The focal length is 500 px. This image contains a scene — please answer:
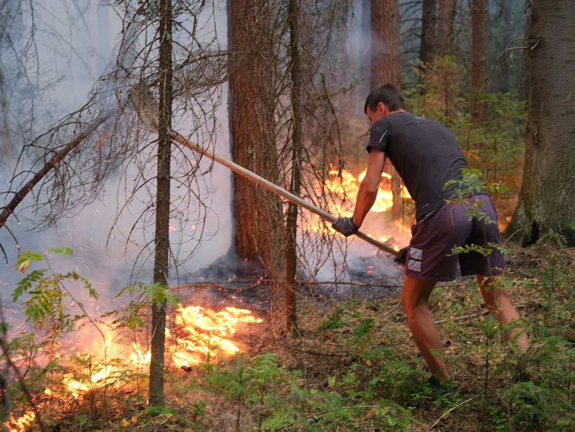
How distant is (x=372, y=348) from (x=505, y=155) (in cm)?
633

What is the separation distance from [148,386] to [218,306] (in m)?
2.27

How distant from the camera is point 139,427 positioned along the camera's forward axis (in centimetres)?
317

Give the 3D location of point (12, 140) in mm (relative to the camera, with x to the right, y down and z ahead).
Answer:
(-3322, -918, 5934)

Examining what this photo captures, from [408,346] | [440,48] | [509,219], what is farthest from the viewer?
[440,48]

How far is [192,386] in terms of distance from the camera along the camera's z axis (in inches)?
123

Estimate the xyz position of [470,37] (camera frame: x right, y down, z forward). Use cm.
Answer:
(610, -594, 1675)

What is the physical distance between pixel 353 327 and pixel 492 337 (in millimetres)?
2047

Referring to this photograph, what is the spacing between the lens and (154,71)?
3390 millimetres

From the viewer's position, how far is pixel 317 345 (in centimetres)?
470

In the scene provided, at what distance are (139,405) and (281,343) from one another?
1.61m

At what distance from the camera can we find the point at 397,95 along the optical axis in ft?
13.0

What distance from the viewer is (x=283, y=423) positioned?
3.24 metres

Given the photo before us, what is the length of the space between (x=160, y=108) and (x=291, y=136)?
1.69 metres

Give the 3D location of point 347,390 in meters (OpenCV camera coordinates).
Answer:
(0.45, 1.32, 3.78)

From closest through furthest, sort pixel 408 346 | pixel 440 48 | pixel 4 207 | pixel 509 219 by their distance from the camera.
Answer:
pixel 4 207 → pixel 408 346 → pixel 509 219 → pixel 440 48

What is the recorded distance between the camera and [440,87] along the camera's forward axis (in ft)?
34.2

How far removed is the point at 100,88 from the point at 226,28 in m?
3.84

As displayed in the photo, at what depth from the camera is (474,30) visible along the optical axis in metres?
11.5

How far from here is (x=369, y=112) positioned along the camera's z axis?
4.07 metres

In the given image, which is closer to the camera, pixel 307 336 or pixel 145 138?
pixel 145 138

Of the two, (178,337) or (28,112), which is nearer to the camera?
(178,337)

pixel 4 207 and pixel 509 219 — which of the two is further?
pixel 509 219
